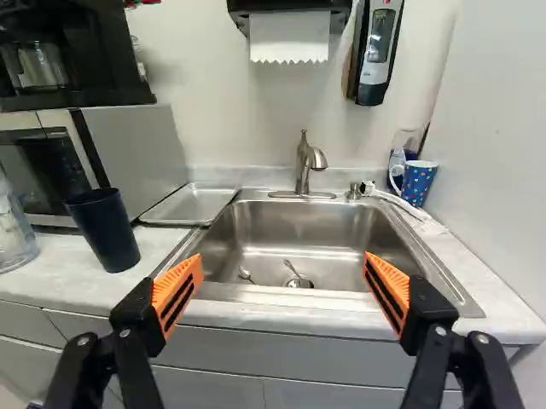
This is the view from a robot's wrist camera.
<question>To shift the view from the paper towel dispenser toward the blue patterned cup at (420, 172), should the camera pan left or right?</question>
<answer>right</answer>
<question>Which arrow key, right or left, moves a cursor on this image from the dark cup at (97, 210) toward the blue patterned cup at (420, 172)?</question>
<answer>right</answer>
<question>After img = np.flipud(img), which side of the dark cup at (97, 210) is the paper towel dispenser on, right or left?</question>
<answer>right</answer>
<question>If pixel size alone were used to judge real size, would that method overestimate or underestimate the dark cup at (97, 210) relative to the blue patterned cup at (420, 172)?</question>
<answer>overestimate</answer>
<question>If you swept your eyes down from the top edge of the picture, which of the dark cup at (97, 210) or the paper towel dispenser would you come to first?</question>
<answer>the paper towel dispenser</answer>
